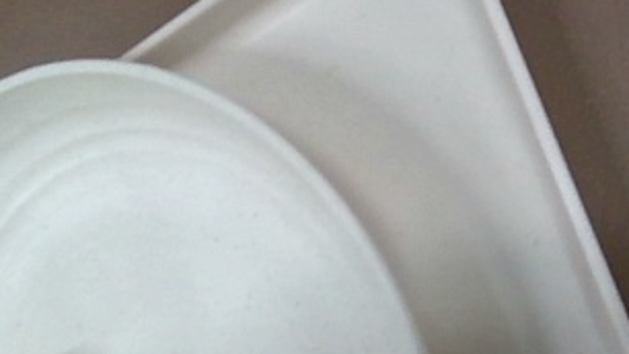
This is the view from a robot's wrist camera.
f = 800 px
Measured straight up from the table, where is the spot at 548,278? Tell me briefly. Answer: Its height is 0.0 inches.
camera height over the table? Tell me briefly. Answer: It's 6.7 inches up.
